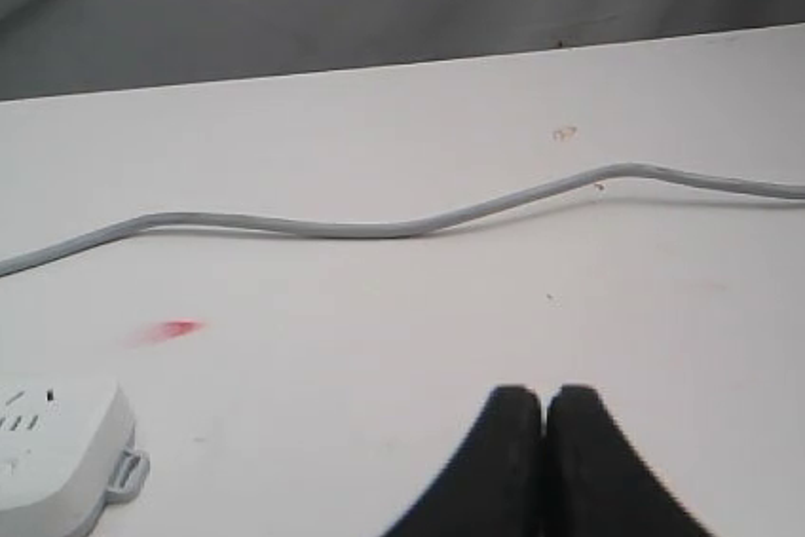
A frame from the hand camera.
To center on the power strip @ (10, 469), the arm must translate left.
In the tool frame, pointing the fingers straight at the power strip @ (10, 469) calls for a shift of 18 cm left and 12 cm down.
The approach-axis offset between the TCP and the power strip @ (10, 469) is 18 cm.
